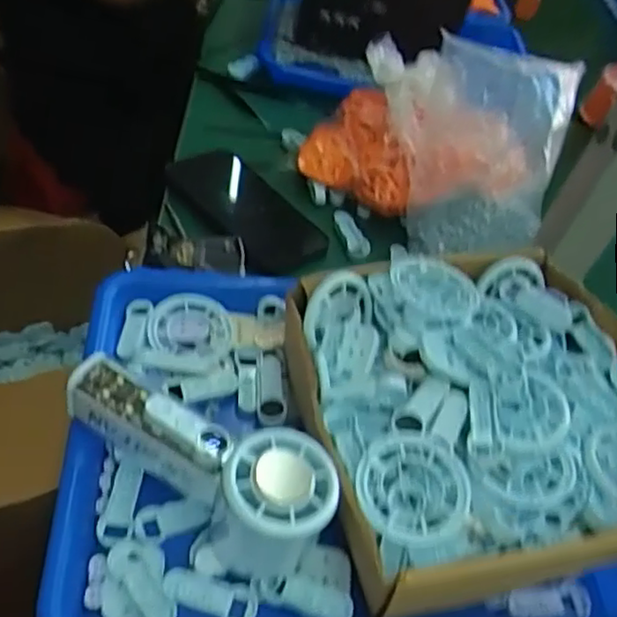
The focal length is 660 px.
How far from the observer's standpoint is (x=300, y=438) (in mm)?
342

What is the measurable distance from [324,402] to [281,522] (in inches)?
3.13

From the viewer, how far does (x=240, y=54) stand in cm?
72.5

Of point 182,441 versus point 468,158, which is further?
point 468,158

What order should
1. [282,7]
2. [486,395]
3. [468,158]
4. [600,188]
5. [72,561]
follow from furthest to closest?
[282,7] > [468,158] > [600,188] > [486,395] > [72,561]

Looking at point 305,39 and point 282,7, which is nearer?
point 305,39

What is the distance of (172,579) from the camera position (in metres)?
0.343

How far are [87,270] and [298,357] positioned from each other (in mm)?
509

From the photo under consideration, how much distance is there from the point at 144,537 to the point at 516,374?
0.736ft

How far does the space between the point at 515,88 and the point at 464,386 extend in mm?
232

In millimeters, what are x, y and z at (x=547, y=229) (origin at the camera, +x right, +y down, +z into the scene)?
(182, -60, 501)

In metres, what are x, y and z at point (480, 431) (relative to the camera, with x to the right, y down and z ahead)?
(0.094, 0.067, 0.359)

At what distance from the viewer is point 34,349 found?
884 mm

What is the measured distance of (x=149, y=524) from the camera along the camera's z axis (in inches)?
14.48

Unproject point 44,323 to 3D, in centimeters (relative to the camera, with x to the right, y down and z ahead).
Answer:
(-35.7, 2.0, 89.1)

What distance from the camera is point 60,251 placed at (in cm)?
77.2

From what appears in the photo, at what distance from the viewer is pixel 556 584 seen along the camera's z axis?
38.3 centimetres

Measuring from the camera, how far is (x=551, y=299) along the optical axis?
43.7 centimetres

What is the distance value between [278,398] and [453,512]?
0.142 meters

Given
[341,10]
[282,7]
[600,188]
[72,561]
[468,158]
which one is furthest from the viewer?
[282,7]

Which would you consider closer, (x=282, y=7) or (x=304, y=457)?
(x=304, y=457)

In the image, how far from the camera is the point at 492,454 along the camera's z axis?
0.352 metres

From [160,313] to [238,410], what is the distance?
9.0 centimetres
